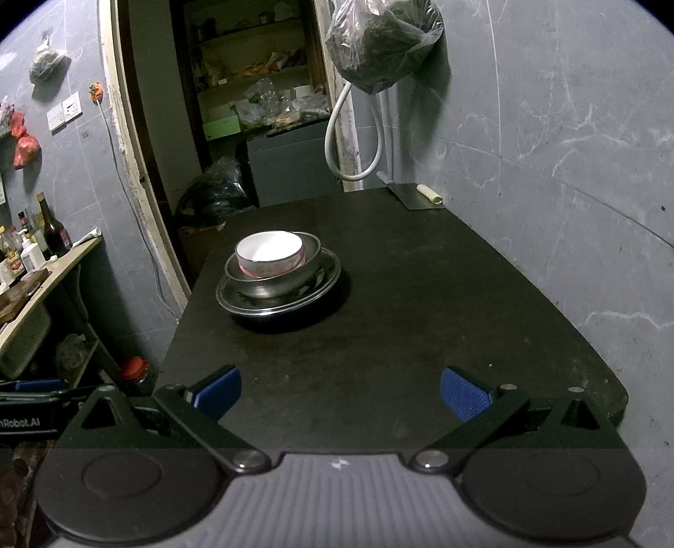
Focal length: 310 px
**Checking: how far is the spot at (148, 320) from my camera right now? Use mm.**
It's 1154 mm away.

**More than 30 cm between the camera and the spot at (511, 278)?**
Yes.

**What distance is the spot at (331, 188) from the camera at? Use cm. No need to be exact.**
Somewhere near 138 cm.

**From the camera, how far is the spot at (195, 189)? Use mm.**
That's 1758 mm.

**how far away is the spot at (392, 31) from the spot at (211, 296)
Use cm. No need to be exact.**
The distance is about 53 cm.

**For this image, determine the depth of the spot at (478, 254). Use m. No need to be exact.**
Roughly 0.45 m from the viewpoint.

